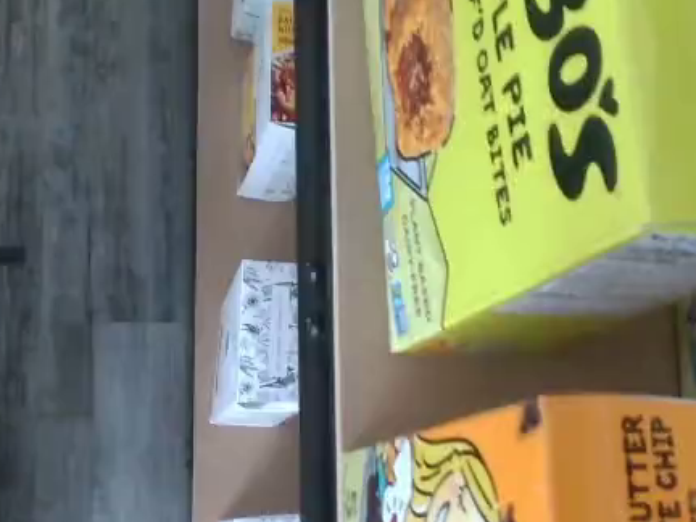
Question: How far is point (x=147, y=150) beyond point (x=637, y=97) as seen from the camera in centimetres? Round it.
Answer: 89 cm

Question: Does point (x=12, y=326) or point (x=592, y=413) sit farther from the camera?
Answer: point (x=12, y=326)

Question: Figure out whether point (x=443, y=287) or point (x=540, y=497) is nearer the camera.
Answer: point (x=540, y=497)

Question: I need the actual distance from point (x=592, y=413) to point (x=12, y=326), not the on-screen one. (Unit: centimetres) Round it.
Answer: 92 cm

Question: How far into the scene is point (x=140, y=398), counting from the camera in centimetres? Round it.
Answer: 101 cm

